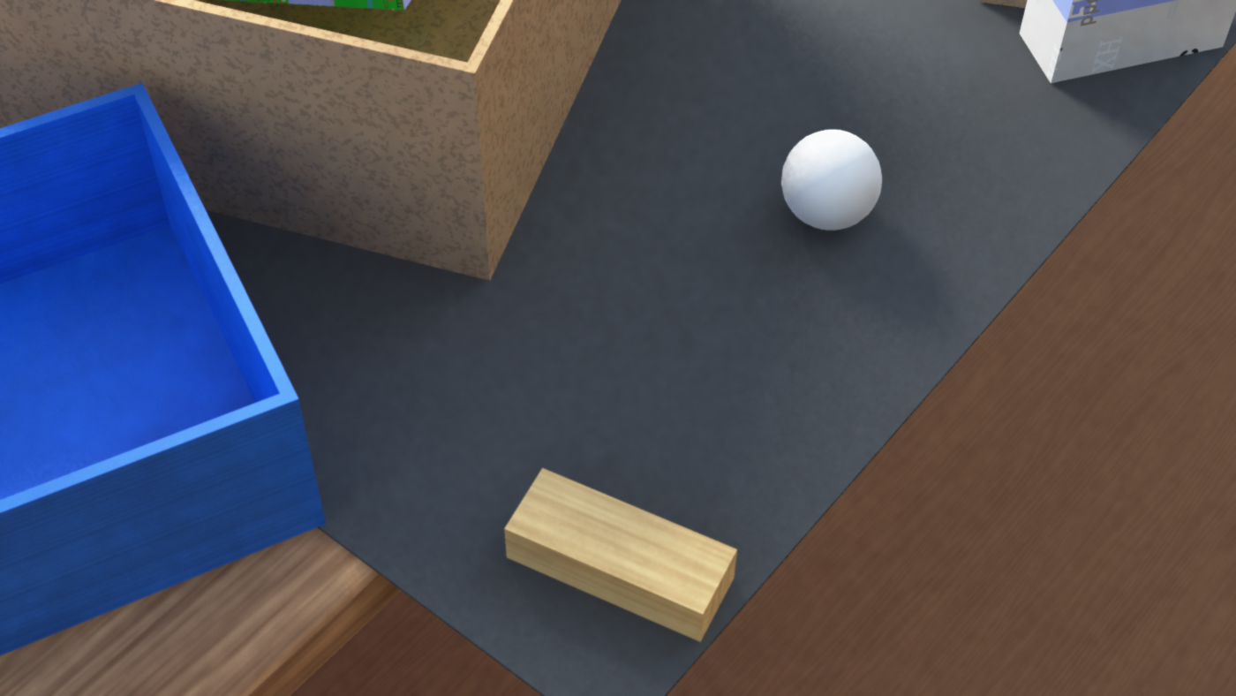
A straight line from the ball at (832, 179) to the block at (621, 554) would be nineteen centimetres long.
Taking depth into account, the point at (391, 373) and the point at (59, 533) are sixteen centimetres apart.
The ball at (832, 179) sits seventy-six centimetres from the camera.
